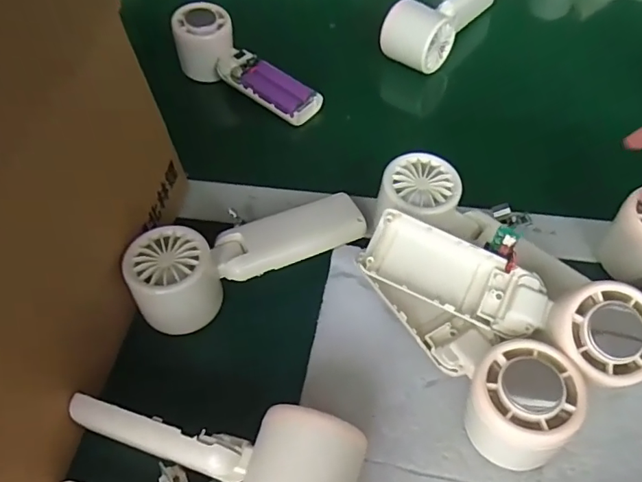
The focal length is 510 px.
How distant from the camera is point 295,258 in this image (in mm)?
360

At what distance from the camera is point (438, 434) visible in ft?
0.972

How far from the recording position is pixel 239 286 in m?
0.370

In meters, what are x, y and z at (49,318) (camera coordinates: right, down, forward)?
(-0.145, 0.042, 0.278)

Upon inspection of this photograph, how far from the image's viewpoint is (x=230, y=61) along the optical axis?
50.6cm

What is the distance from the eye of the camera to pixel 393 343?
1.089ft

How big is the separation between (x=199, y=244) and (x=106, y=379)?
10.1 centimetres

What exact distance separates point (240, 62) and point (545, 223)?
1.044ft

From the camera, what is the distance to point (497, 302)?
0.302 m

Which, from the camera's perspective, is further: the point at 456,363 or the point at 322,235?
the point at 322,235

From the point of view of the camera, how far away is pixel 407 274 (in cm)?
31.2

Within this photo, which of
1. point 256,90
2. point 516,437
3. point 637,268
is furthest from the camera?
point 256,90

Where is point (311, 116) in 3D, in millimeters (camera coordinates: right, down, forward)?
(-9, -118, 492)

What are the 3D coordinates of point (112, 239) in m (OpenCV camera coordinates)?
(-0.129, -0.001, 0.323)

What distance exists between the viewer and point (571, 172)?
0.386m

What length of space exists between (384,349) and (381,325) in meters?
0.016

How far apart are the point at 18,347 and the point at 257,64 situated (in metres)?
0.344

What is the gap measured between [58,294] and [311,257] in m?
0.160

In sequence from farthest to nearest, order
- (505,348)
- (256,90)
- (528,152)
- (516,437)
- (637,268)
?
(256,90) > (528,152) > (637,268) > (505,348) > (516,437)

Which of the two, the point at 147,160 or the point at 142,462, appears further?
the point at 147,160

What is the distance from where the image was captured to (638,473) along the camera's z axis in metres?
0.278

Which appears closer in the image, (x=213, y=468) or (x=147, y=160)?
(x=213, y=468)

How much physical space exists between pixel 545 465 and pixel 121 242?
0.287m
